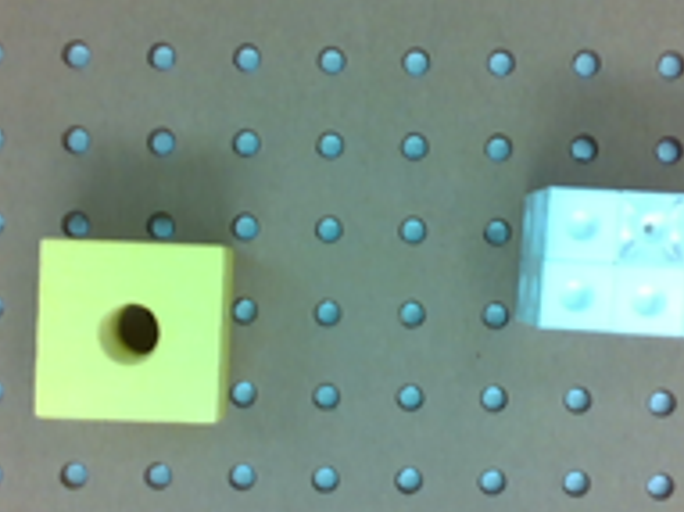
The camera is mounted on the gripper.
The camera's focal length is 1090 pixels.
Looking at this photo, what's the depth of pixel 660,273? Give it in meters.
0.291
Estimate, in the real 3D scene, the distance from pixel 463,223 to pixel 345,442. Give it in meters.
0.074
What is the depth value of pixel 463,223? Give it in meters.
0.326
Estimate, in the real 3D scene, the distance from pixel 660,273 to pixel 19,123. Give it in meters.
0.188
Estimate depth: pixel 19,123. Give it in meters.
0.326
